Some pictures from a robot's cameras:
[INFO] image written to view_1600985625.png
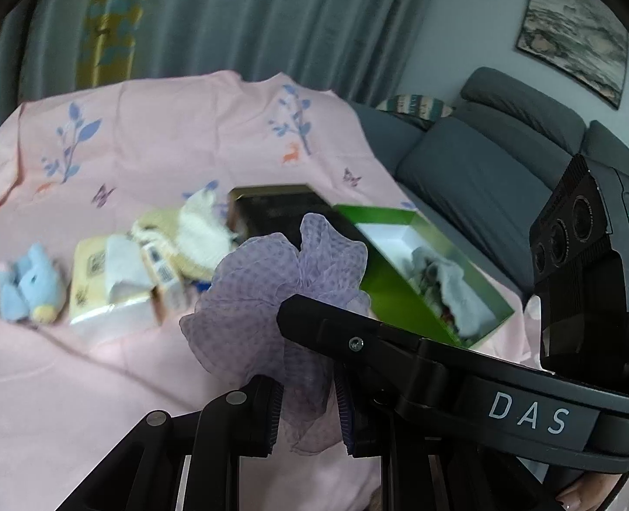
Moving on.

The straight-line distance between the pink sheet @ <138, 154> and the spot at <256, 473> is 24.2 inches.
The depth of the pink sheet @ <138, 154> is 18.6 inches.
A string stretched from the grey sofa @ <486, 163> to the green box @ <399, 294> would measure 28.9 inches.
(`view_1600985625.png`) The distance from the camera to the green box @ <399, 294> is 11.6 inches.
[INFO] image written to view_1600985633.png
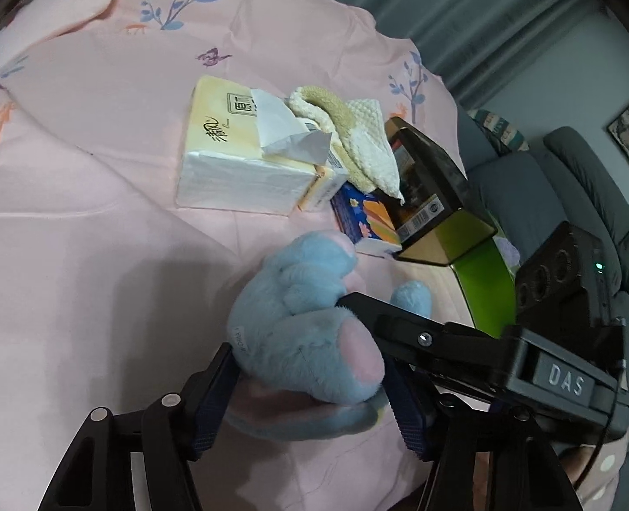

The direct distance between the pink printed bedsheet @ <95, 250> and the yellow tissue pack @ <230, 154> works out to 3.8 inches.
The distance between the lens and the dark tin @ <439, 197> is 8.8 inches.
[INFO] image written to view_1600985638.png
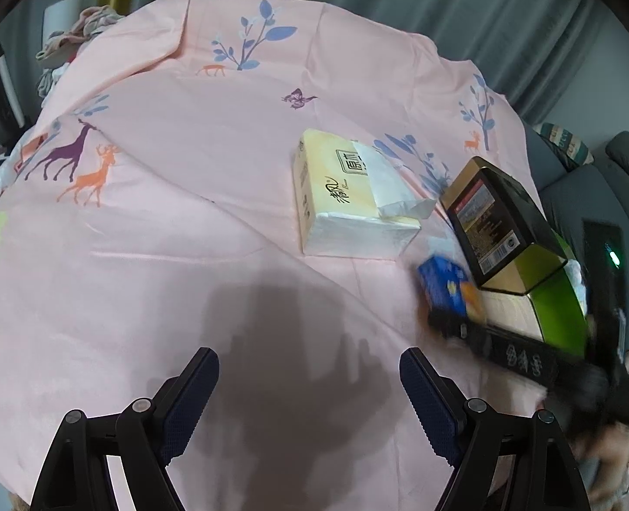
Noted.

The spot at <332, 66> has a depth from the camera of 18.1 inches.
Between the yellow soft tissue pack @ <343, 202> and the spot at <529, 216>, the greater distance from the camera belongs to the spot at <529, 216>.
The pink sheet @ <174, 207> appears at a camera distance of 7.5 inches.
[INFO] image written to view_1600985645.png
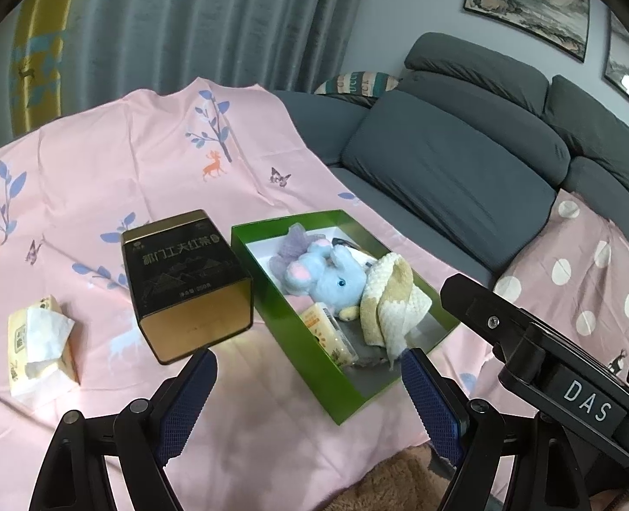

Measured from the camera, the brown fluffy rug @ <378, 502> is 6.3 inches away.
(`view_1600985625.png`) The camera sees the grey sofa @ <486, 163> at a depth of 28.5 inches.
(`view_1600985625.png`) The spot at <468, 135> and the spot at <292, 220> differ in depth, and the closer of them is the spot at <292, 220>.
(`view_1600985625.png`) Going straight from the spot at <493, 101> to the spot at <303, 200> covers 39.7 inches.
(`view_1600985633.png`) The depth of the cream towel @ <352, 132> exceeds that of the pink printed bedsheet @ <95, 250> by 4.1 inches.
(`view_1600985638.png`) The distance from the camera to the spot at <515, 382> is 7.9 inches.
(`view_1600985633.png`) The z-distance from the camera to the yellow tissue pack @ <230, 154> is 5.7 inches.
